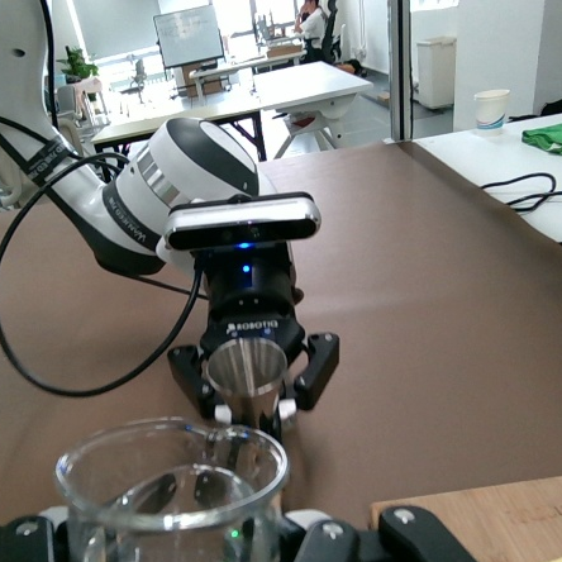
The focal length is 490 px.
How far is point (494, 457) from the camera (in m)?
0.378
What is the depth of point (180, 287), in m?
0.737
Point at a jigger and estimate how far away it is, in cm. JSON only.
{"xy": [247, 367], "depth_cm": 30.8}
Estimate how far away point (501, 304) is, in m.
0.552
